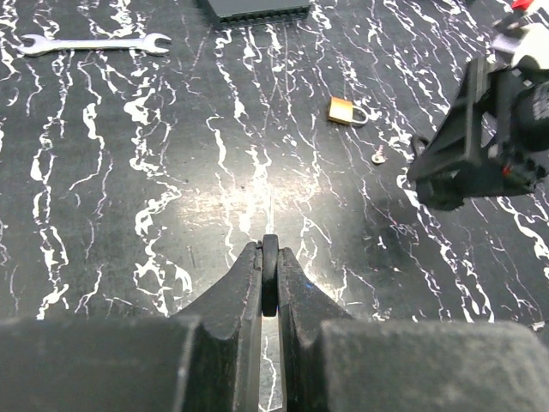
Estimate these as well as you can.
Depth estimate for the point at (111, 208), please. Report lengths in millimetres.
385 mm.
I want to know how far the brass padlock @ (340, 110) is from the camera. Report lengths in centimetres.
About 50.0 cm.
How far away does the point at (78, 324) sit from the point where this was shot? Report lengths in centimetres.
Around 3.4 cm.
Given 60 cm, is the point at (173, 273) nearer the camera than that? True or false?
true
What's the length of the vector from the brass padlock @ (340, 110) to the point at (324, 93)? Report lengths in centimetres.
Approximately 4.4 cm.
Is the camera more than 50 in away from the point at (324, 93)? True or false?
false
